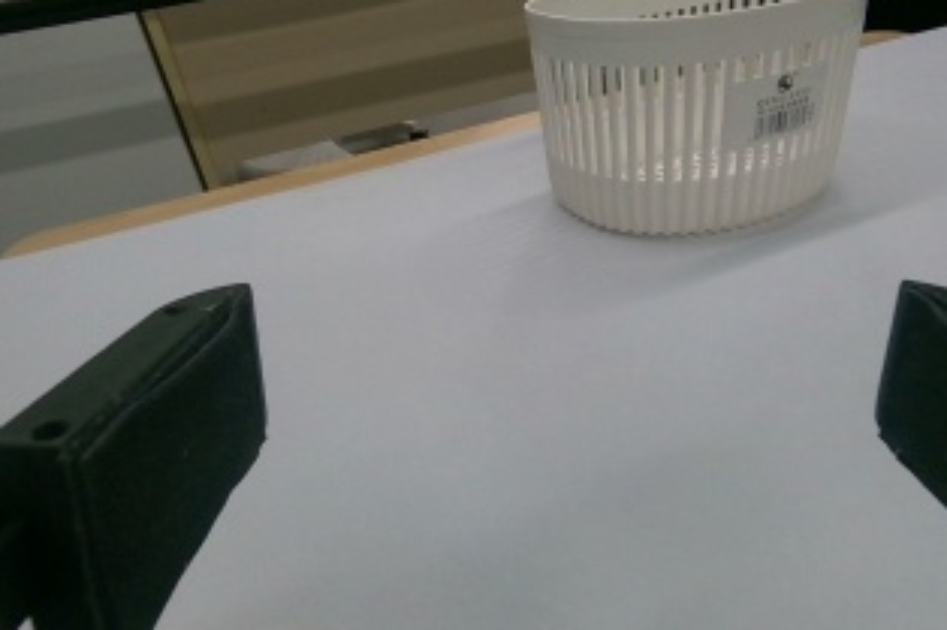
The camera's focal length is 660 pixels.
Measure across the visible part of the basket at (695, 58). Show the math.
Real size ≈ 14.8 cm
Edge pixels: (531, 42), (847, 105)
Apparent size = sqrt((847 - 531)^2 + (105 - 42)^2) = 322 px
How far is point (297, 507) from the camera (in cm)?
19.7
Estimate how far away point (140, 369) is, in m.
0.066
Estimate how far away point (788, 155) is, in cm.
29.1
